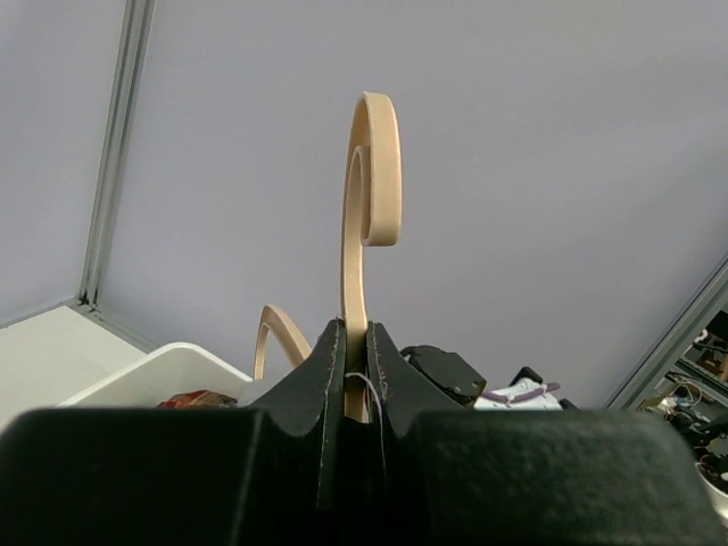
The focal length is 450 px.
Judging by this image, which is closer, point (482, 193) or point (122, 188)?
point (482, 193)

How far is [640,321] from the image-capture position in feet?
2.20

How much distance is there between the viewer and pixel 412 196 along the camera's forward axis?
71.5 cm

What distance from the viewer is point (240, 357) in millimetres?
919

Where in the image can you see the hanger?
[366, 171]

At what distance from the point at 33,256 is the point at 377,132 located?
3.121 feet

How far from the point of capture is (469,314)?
0.74 metres

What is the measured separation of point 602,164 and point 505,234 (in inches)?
6.47

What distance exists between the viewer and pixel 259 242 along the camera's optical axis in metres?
0.83

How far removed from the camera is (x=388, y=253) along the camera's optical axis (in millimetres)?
755

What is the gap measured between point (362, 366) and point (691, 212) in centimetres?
67.1

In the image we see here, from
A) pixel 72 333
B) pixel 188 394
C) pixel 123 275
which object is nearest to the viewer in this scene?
pixel 188 394

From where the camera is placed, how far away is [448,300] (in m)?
0.75

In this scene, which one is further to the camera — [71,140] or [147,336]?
[147,336]

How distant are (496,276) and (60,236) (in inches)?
32.36

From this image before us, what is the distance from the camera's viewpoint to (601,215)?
643 millimetres

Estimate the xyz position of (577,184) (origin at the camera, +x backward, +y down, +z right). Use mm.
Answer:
(-640, -134, 307)

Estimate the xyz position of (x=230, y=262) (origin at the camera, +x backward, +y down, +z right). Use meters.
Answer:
(-0.859, -0.029, -0.262)
